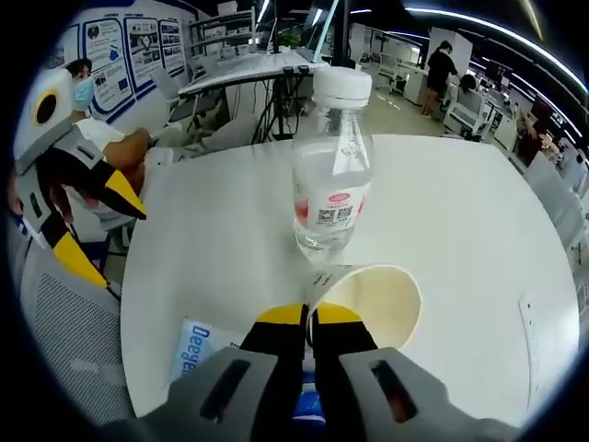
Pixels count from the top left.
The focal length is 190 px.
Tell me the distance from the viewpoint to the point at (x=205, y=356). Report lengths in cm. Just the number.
12.3
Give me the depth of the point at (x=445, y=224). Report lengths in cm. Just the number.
23.7
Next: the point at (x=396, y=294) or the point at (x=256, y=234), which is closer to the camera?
point at (x=396, y=294)
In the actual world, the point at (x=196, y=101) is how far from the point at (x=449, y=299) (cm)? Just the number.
213.6
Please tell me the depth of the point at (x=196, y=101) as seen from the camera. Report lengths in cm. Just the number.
143.8
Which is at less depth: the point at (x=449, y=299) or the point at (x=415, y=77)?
point at (x=449, y=299)
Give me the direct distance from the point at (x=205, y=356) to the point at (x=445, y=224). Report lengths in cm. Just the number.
34.3
